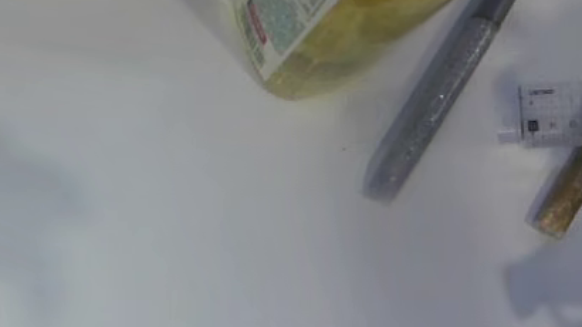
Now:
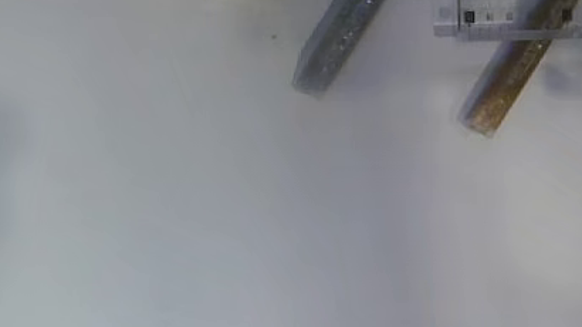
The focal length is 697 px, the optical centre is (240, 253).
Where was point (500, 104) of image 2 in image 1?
[567, 206]
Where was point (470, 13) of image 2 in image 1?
[533, 122]
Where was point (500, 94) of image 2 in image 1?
[567, 197]
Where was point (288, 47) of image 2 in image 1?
[357, 159]
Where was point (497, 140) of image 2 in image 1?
[566, 240]
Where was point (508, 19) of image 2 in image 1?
[572, 126]
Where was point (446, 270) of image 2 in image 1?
out of view
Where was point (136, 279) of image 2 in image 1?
out of view
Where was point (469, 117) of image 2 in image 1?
[536, 219]
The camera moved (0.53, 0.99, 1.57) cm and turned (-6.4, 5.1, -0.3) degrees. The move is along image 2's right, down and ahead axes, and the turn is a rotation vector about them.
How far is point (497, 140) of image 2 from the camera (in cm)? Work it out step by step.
In image 1: (566, 240)
Lens distortion: small
With the camera's turn undone = (566, 240) rotated by (6.4, -5.1, 0.3) degrees = (496, 165)
Shift in y = 165 − 140 = 25 px
Pixels from centre = 165 − 253 = -88 px
Depth = (focal length × move down − pixels from centre × move ahead) ÷ shift = (697 × 0.99 − (-88) × 1.57) ÷ 25 = (690.03 − (-138.16)) ÷ 25 = 828.19 ÷ 25 = 33.1 cm
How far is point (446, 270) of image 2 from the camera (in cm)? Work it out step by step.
In image 1: out of view, so can't triangulate
Estimated depth ≈ 33.7 cm
